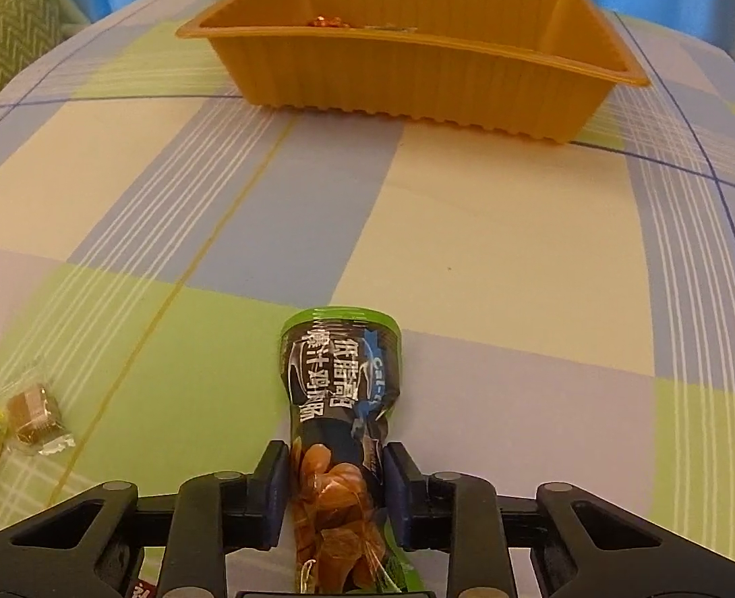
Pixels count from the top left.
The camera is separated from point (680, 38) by 0.502 m.
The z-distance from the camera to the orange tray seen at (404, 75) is 0.272 m.
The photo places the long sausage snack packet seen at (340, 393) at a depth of 0.148 m.
